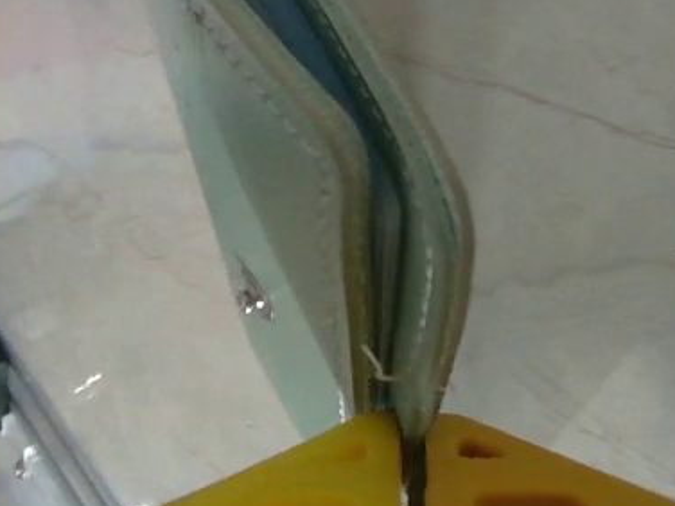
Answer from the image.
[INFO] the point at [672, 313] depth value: 10.3 cm
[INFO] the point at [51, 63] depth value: 24.6 cm
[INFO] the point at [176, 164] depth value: 20.1 cm
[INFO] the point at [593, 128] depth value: 10.3 cm
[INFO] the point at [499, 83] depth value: 11.3 cm
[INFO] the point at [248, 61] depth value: 8.7 cm
